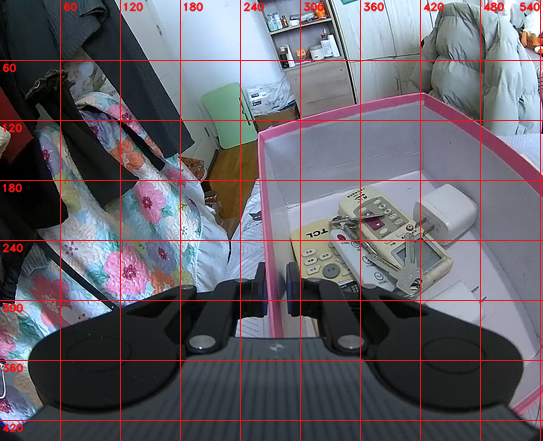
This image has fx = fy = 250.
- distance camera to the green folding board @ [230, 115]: 2156 mm.
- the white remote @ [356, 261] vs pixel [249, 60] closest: The white remote @ [356, 261].
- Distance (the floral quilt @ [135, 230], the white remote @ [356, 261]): 780 mm.
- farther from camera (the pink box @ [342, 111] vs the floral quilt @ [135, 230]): The floral quilt.
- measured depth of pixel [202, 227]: 1050 mm.
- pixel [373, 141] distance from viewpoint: 271 mm.
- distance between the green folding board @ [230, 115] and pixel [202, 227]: 1443 mm.
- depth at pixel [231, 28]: 1620 mm.
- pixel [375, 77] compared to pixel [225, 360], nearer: Pixel [225, 360].
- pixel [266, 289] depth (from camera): 102 mm.
